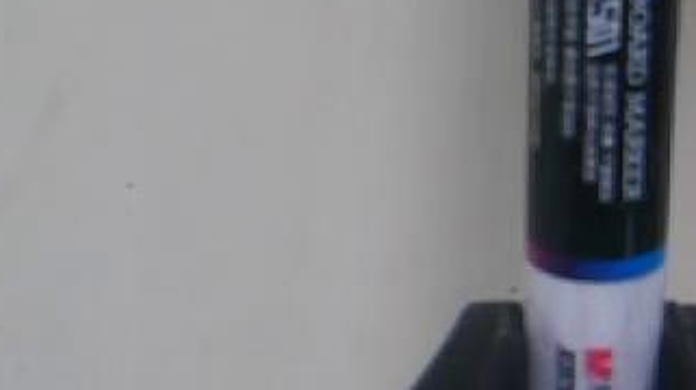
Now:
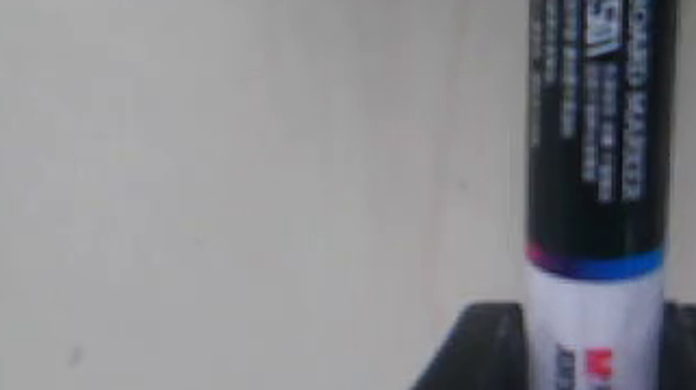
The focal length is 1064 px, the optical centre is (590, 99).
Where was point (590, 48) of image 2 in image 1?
moved
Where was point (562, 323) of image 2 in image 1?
moved
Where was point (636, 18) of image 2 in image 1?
moved
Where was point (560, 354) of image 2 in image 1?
moved
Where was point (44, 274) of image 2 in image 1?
out of view
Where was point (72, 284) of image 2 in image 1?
out of view
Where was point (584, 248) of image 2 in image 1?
moved
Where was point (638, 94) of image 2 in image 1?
moved
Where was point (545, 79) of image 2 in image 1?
moved
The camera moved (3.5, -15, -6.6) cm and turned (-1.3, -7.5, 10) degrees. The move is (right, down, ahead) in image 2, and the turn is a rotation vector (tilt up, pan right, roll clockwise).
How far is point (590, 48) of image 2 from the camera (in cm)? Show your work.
In image 1: it moved, so can't triangulate
Estimated depth ≈ 9.4 cm
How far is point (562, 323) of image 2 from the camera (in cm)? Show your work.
In image 1: it moved, so can't triangulate
Estimated depth ≈ 10.2 cm
